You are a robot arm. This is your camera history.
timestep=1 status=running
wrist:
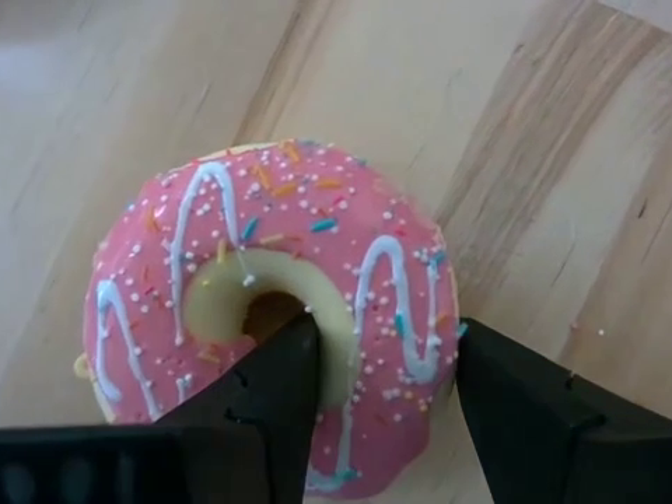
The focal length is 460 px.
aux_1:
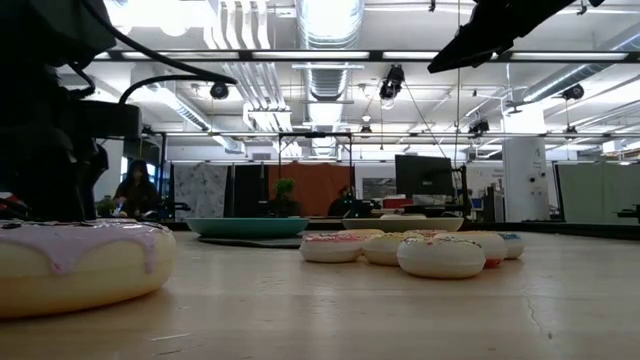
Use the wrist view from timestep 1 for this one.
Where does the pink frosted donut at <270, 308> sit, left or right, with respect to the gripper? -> Left
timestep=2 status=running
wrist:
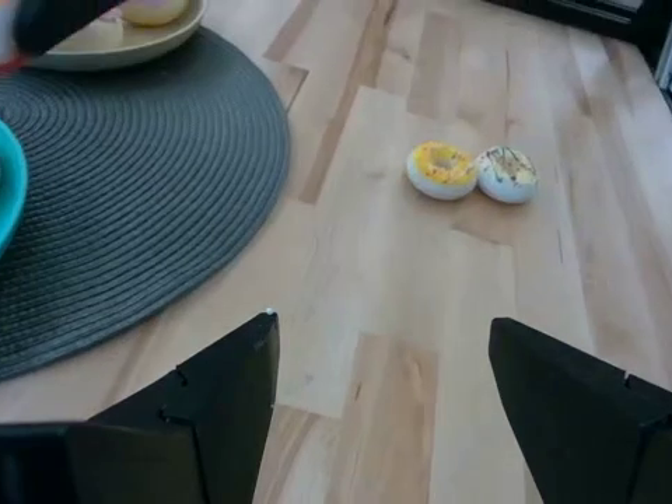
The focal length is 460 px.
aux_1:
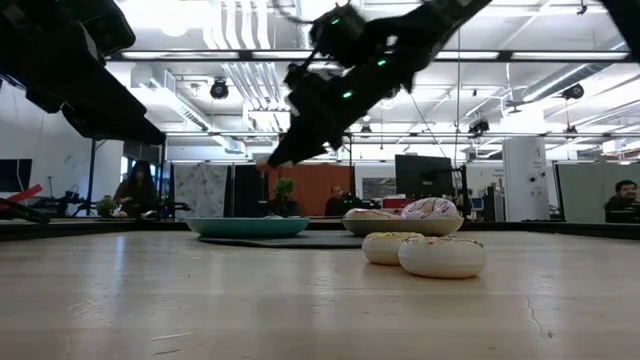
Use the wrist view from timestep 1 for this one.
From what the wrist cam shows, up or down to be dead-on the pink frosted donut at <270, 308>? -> Up
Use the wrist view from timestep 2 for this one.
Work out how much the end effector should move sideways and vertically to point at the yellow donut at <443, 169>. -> 5.1 cm to the right and 0.6 cm up
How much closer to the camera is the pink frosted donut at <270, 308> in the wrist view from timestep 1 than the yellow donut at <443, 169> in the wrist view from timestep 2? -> 20.7 cm
